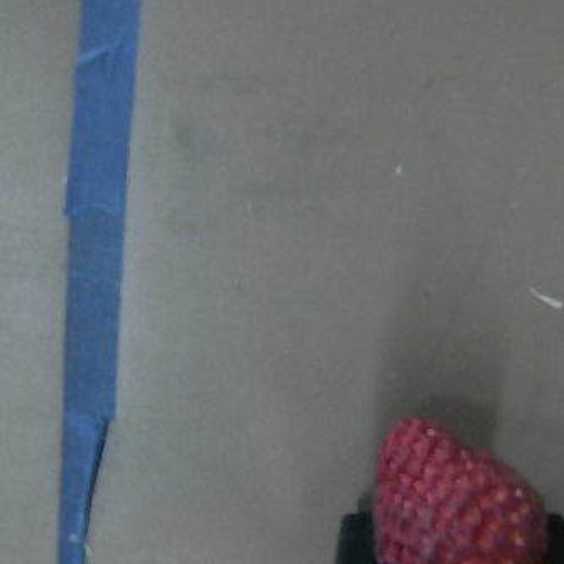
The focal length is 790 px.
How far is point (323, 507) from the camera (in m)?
0.159
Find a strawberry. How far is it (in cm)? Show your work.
Pixel: (456, 517)
Endpoints: (375, 538), (546, 538)
Size in pixels = 546 − 375 = 171 px
Actual size ≈ 2.9 cm
Depth = focal length × actual size / size in pixels = 790 × 2.9 / 171 = 13.4 cm
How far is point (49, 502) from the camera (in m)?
0.161
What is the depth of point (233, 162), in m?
0.142
